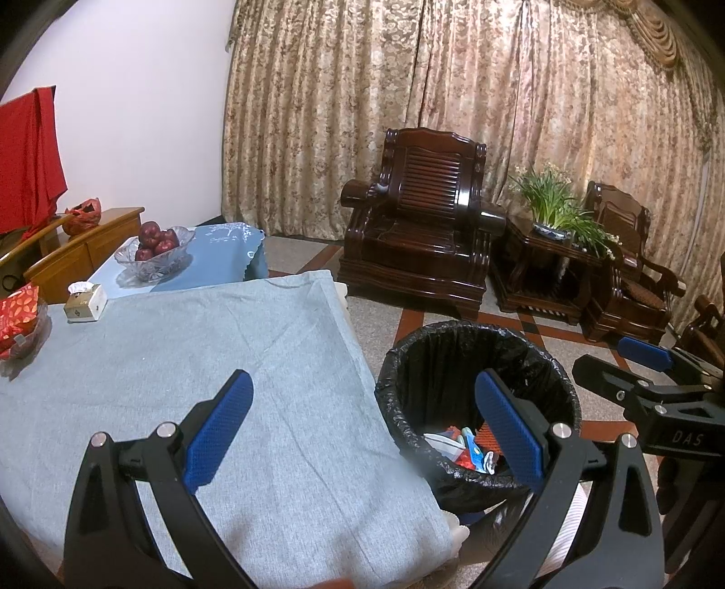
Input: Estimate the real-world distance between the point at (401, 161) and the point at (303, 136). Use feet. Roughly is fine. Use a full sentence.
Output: The point at (401, 161) and the point at (303, 136) sit about 3 feet from each other.
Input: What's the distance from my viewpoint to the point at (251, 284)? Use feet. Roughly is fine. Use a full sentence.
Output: The distance from the camera to the point at (251, 284) comes out to 2 feet.
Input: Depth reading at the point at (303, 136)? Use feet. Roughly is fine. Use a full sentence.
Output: The point at (303, 136) lies at roughly 6 feet from the camera.
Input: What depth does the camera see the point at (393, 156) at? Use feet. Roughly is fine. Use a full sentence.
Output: The camera sees the point at (393, 156) at a depth of 6 feet.
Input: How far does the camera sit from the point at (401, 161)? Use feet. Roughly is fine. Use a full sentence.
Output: The point at (401, 161) appears at a camera distance of 6 feet.
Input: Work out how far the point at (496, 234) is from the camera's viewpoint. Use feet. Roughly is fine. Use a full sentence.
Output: The point at (496, 234) appears at a camera distance of 4 feet.
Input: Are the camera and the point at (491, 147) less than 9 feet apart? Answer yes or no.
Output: yes
